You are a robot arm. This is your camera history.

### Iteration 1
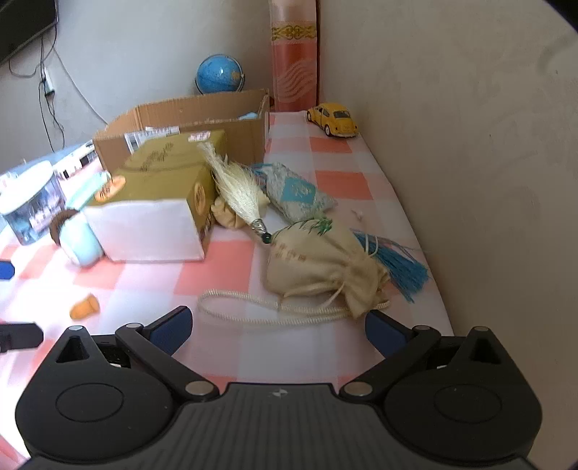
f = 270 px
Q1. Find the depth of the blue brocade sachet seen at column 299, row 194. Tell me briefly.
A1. About 229 millimeters.


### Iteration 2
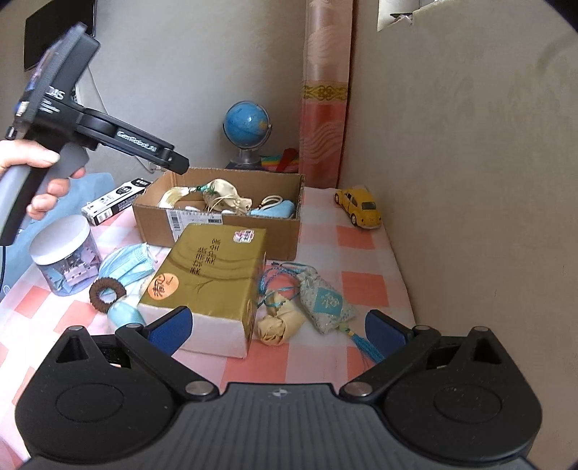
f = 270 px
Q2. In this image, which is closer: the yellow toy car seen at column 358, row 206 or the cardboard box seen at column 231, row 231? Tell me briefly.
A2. Pretty sure it's the cardboard box.


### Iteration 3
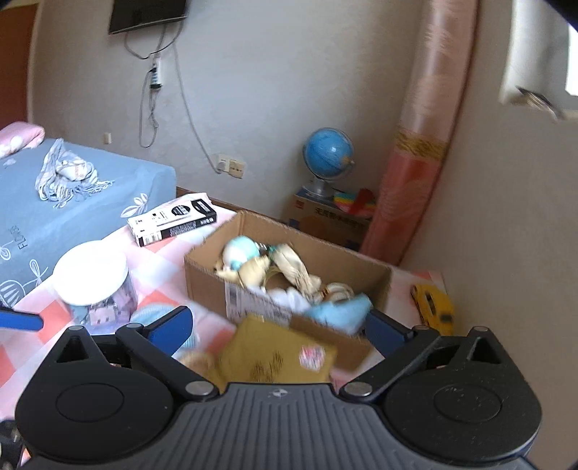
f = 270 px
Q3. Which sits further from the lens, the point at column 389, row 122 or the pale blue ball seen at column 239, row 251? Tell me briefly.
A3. That would be the point at column 389, row 122.


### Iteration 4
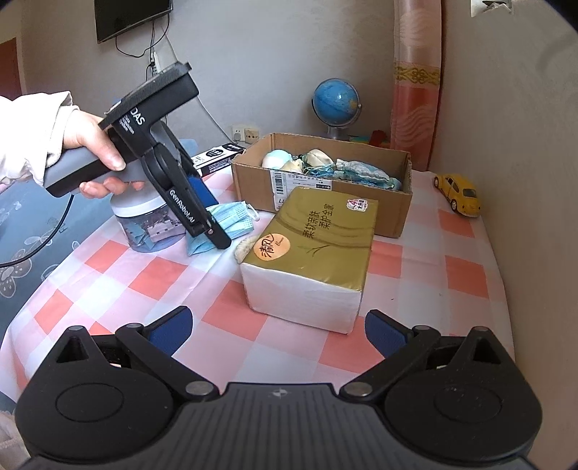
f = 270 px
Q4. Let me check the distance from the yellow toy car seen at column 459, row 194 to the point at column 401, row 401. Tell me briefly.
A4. Best guess: 402 millimeters.

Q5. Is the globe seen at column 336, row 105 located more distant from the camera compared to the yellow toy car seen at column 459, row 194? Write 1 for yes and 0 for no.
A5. 1

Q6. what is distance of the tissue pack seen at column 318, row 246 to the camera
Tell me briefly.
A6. Close to 214 millimeters.


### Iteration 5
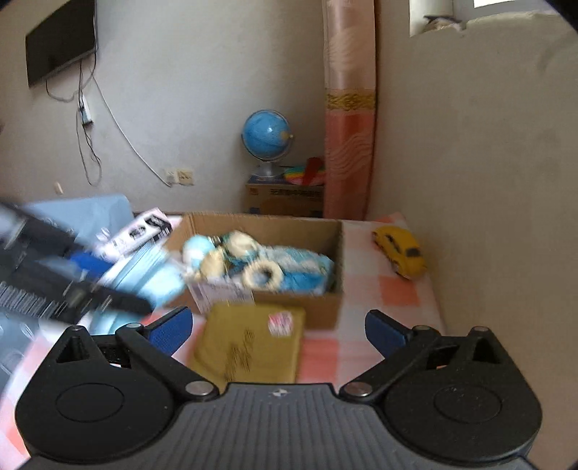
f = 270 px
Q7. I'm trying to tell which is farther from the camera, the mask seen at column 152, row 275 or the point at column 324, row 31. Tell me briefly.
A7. The point at column 324, row 31 is the farther one.

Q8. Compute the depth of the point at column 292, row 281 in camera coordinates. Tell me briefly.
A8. 308 millimeters.

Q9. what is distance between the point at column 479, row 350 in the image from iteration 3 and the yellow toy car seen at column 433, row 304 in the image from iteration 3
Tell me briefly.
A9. 311 millimeters

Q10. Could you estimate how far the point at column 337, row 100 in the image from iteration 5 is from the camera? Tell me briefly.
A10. It's roughly 671 millimeters from the lens.

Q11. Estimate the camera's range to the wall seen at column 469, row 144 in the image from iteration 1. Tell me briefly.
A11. Approximately 139 millimeters.

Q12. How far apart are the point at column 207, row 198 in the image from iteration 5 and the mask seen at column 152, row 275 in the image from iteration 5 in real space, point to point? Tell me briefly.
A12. Around 1316 millimeters, point to point.

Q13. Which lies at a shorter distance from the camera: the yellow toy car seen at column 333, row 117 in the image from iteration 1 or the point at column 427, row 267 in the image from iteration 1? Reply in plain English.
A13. The point at column 427, row 267 in the image from iteration 1.

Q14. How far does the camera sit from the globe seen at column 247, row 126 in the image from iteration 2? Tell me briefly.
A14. 1028 millimeters, roughly.

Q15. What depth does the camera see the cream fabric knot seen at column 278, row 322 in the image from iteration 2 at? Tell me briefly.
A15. Maybe 236 millimeters.

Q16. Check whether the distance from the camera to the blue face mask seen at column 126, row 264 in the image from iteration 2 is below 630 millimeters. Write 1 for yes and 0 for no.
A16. 1

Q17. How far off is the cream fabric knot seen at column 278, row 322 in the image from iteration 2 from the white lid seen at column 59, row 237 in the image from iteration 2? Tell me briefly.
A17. 297 millimeters or so.

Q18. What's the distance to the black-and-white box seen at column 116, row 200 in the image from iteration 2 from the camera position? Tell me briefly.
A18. Looks like 441 millimeters.

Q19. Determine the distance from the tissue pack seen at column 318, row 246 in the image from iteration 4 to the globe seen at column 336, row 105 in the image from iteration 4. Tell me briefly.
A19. approx 965 millimeters

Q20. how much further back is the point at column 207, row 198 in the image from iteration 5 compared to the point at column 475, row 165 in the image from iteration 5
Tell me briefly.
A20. 1173 millimeters, approximately.

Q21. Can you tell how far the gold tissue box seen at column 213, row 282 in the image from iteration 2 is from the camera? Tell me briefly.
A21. 227 millimeters.

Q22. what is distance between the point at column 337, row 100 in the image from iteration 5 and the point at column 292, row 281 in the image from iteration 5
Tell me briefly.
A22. Looks like 603 millimeters.

